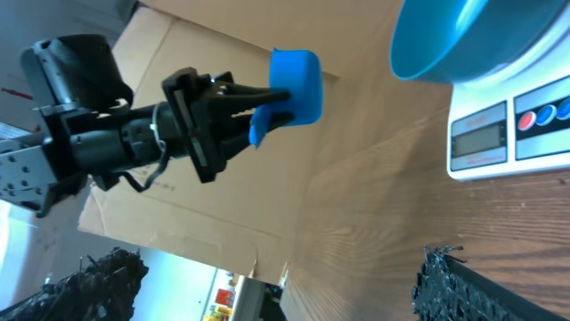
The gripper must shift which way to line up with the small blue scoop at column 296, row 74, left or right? right
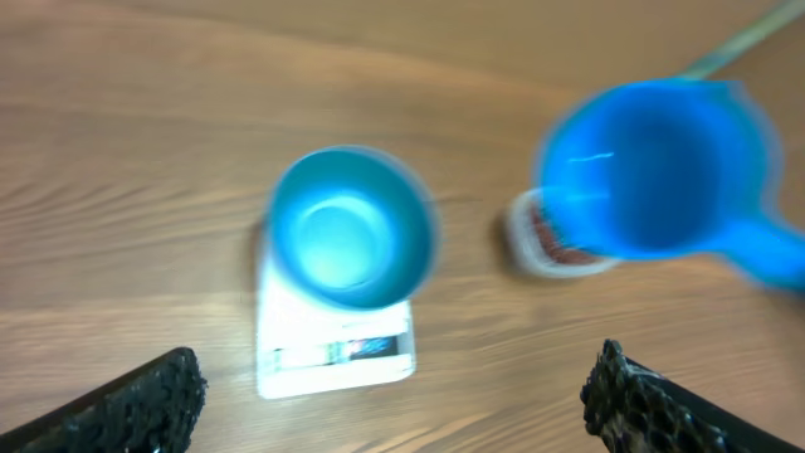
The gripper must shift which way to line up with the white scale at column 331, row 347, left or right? left
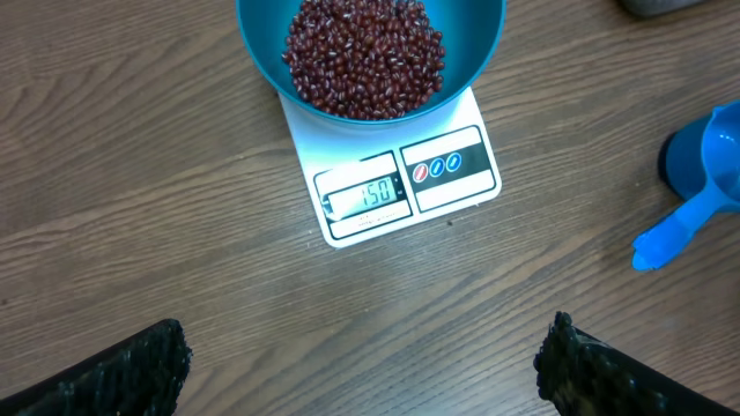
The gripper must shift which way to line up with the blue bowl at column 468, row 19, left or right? right
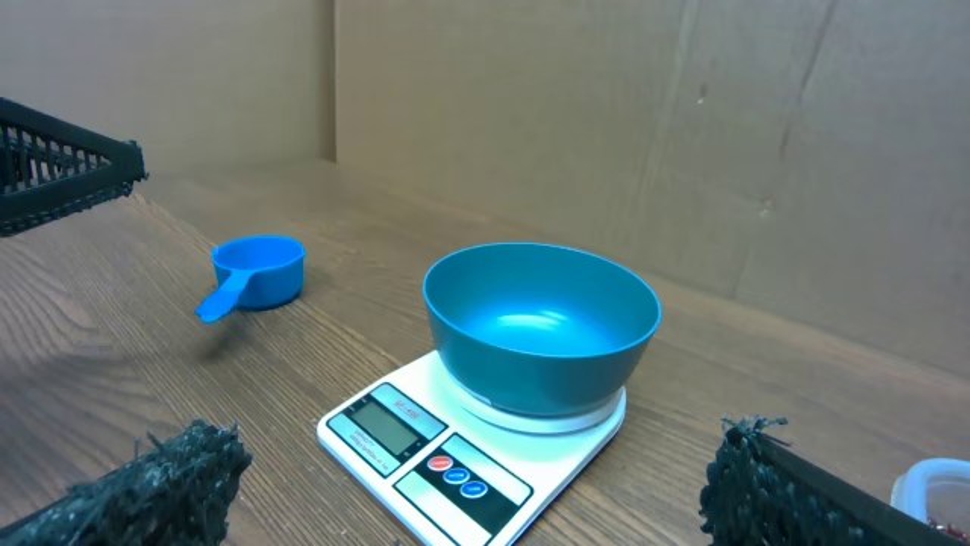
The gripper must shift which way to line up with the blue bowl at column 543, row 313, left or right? right
